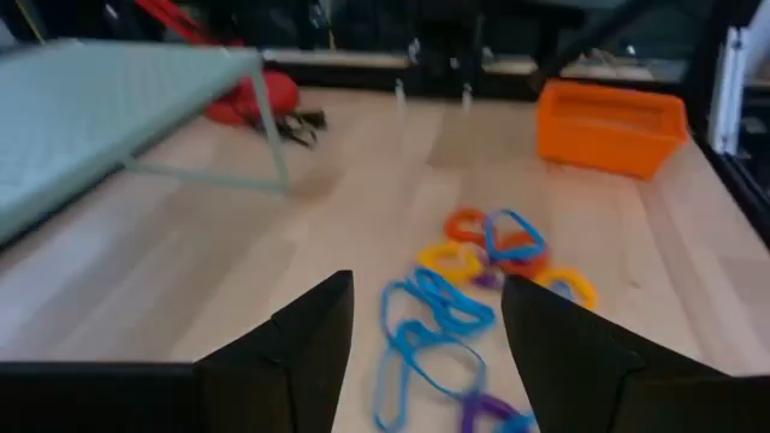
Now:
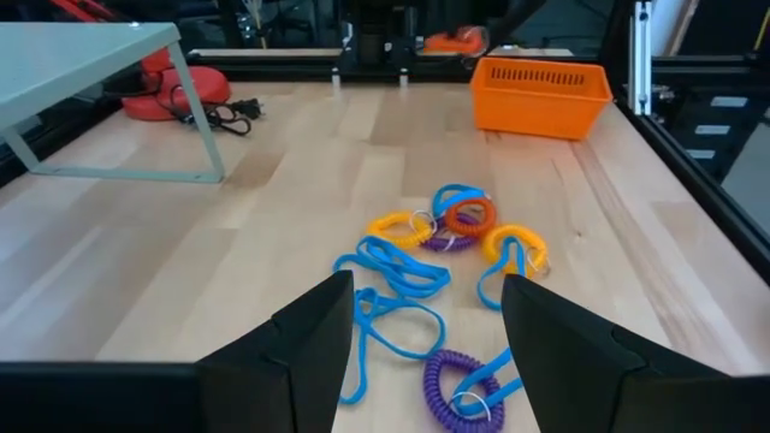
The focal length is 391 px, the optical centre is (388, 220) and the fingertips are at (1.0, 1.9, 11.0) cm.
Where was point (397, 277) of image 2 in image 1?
[443, 311]
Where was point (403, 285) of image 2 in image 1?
[448, 320]
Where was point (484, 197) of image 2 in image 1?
[537, 234]
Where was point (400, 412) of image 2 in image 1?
out of view
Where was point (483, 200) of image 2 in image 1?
[536, 237]
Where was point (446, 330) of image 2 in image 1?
[486, 371]
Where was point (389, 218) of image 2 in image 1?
[440, 248]
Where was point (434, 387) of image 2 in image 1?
[469, 427]
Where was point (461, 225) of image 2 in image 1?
[512, 263]
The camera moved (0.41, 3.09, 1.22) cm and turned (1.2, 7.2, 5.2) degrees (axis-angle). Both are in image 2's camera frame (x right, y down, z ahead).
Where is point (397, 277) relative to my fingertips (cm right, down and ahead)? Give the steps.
Same point in image 1: (443, 311)
Lens distortion: small
Without the rotation = (443, 311) rotated by (-1.2, -7.2, -5.2) degrees = (402, 316)
Parallax in y = 316 - 277 = 39 px
Pixels from centre = 316 - 220 = 96 px
Depth = (focal length × move down - pixels from centre × move ahead) / parallax = (391 × 3.09 - 96 × 1.22) / 39 = (1208.19 - 117.12) / 39 = 1091.07 / 39 = 28.0 cm
Right of the camera = (x - centre x) × depth / focal length = (397 - 388) × 28.0 / 391 = 0.6 cm
Down from the camera = (y - centre y) × depth / focal length = (277 - 220) × 28.0 / 391 = 4.1 cm
Offset = (right, down, depth) - fingertips = (0.6, 4.1, 28.0) - (1.0, 1.9, 11.0) = (-0.4, 2.2, 17.0) cm
Between the fingers? no
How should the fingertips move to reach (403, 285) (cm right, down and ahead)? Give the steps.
Same point in image 1: (448, 320)
Lens distortion: small
Without the rotation = (448, 320) rotated by (-1.2, -7.2, -5.2) degrees = (408, 324)
Parallax in y = 324 - 285 = 39 px
Pixels from centre = 324 - 220 = 104 px
Depth = (focal length × move down - pixels from centre × move ahead) / parallax = (391 × 3.09 - 104 × 1.22) / 39 = (1208.19 - 126.88) / 39 = 1081.31 / 39 = 27.7 cm
Right of the camera = (x - centre x) × depth / focal length = (403 - 388) × 27.7 / 391 = 1.1 cm
Down from the camera = (y - centre y) × depth / focal length = (285 - 220) × 27.7 / 391 = 4.6 cm
Offset = (right, down, depth) - fingertips = (1.1, 4.6, 27.7) - (1.0, 1.9, 11.0) = (0.1, 2.7, 16.7) cm
Between the fingers? no
